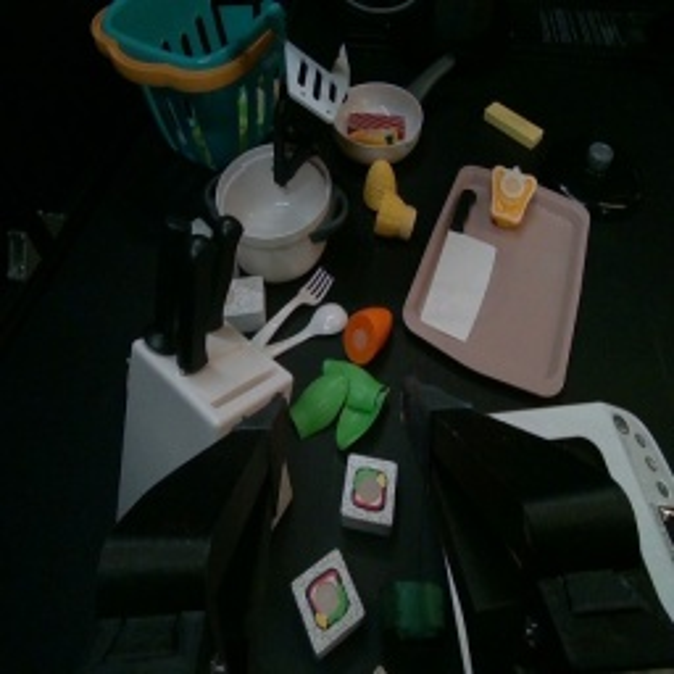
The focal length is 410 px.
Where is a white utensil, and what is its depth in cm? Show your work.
Position in the image: (454, 277)
Endpoints: (441, 257), (491, 274)
Apparent size = sqrt((491 - 441)^2 + (274 - 257)^2) = 53 px
Actual size ≈ 5.6 cm
Depth = focal length * actual size / apparent size = 410 * 5.6 / 53 = 43.3 cm
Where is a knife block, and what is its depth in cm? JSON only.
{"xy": [175, 422], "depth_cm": 23.8}
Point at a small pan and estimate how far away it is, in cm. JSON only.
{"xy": [383, 119], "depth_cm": 57.4}
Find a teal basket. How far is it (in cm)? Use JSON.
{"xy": [196, 67], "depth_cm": 41.0}
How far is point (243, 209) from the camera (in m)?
0.475
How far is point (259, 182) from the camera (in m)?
0.479
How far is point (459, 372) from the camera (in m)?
0.405
